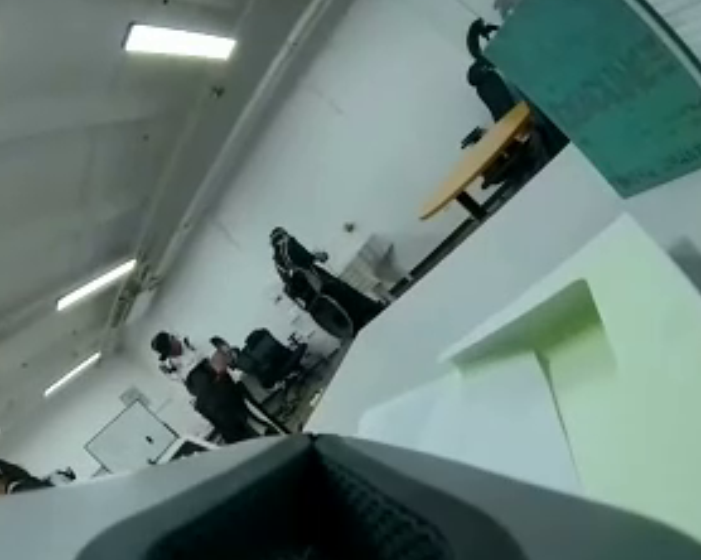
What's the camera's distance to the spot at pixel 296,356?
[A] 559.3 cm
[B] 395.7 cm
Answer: [A] 559.3 cm
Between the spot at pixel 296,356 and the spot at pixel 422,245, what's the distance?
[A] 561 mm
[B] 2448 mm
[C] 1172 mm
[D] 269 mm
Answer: [B] 2448 mm
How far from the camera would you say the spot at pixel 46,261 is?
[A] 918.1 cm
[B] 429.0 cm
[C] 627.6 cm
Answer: [B] 429.0 cm
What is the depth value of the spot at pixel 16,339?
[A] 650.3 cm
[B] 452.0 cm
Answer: [B] 452.0 cm
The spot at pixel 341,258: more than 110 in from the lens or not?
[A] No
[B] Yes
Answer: [B] Yes
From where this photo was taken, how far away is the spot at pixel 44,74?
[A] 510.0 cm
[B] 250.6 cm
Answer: [B] 250.6 cm
